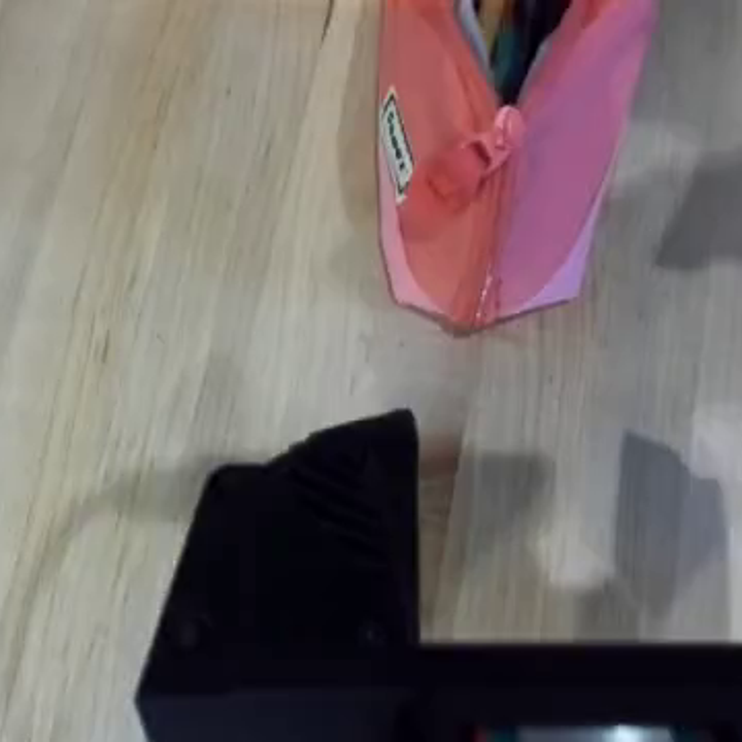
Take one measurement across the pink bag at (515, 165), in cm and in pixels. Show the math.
Physical size: about 8.9 cm
Edges: (378, 165), (611, 165)
Size in pixels = 611 - 378 = 233 px
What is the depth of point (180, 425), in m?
0.294
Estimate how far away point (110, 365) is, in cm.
29.6
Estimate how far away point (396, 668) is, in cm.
10.9
